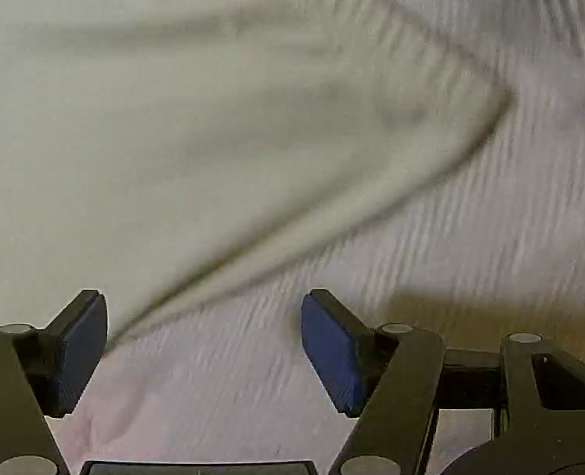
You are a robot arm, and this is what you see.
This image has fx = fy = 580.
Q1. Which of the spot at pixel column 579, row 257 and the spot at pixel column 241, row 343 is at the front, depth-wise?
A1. the spot at pixel column 579, row 257

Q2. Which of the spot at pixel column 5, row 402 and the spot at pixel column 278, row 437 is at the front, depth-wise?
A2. the spot at pixel column 5, row 402

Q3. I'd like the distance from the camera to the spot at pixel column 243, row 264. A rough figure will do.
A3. 225 millimetres

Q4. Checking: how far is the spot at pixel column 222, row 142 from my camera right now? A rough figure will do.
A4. 218 millimetres

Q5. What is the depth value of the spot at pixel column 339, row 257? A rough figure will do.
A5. 218 millimetres

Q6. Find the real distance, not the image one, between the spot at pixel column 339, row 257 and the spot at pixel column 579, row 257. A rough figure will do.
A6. 87 millimetres

